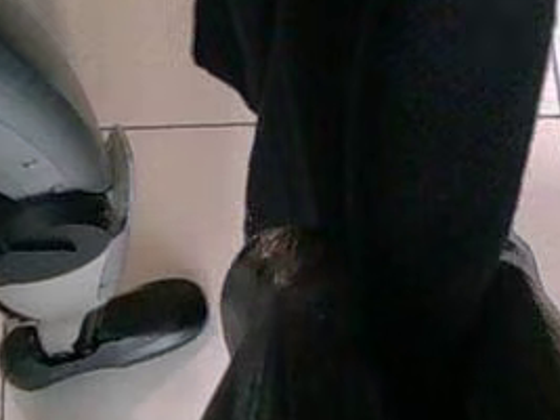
(1) how far the spot at 529,68 from the spot at 55,334
I need it in centimetres.
Solution: ~59.2 centimeters
(2) how far the spot at 84,400 from the spot at 34,40
I need it in centimetres.
Solution: ~44.1 centimeters
(3) how far the spot at 416,152 from the spot at 374,194
I need it in centimetres.
Solution: ~0.5 centimeters
(4) How far does the spot at 374,194 lie from the point of view of this shot (centimetres)?
Solution: ~6.9 centimeters
(5) what is distance of the spot at 84,400 to the camera
I need it in centimetres.
Solution: ~70.5 centimeters
(6) Between the spot at 34,40 and the spot at 55,334, which is nearer the lens?
Solution: the spot at 34,40
(7) How far away from the viewer does the spot at 529,68 sit (centimetres)?
Solution: ~6.6 centimeters
(8) From where this photo was taken, how far away is the spot at 456,17 (centimetres)?
Solution: ~6.5 centimeters
